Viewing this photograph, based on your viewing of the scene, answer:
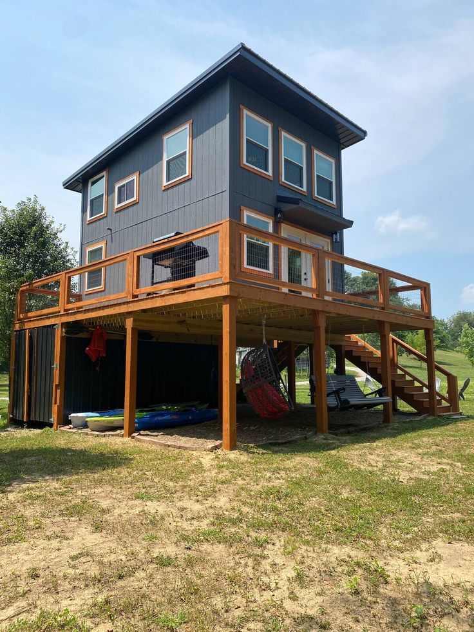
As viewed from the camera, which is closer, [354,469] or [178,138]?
[354,469]

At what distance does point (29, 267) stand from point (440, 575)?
2351 cm

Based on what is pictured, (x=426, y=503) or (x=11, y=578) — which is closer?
(x=11, y=578)

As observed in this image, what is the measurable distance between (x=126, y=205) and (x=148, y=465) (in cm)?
894

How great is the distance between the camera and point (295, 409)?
13.5m

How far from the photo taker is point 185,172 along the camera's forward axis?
1141cm

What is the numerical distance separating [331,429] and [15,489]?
6217mm

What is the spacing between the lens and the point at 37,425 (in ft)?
37.2

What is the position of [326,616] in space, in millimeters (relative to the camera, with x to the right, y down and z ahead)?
(497, 1664, 2508)

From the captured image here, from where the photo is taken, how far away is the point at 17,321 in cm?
1214

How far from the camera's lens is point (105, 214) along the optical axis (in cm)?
1388

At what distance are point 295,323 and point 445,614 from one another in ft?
26.9

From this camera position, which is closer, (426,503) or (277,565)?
(277,565)

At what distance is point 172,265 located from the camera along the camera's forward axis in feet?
31.4

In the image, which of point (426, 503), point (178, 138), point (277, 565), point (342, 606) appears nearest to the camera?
point (342, 606)

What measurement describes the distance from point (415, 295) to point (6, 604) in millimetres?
11530

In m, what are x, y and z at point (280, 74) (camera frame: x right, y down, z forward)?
(1.03, -5.73, 10.75)

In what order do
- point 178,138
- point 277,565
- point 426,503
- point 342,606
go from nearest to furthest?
1. point 342,606
2. point 277,565
3. point 426,503
4. point 178,138

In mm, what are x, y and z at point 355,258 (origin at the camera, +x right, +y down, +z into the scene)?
(2568, -1260, 9852)

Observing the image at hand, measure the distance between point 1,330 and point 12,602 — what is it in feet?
38.9

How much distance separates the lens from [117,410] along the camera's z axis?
1039cm

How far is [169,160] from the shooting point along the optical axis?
12.0 meters

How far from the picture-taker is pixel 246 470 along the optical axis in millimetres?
5750
